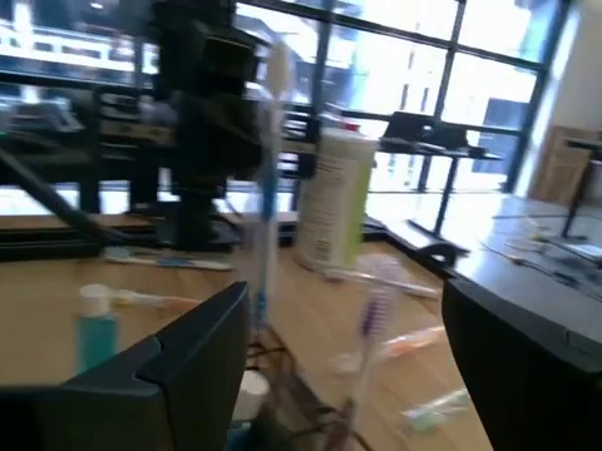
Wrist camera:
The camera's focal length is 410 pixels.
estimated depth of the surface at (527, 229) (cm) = 382.7
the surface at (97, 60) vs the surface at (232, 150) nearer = surface at (232, 150)
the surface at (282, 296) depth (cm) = 55.4
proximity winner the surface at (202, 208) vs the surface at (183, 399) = surface at (183, 399)
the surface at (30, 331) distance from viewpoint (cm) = 42.0
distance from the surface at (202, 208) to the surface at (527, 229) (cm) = 395.6
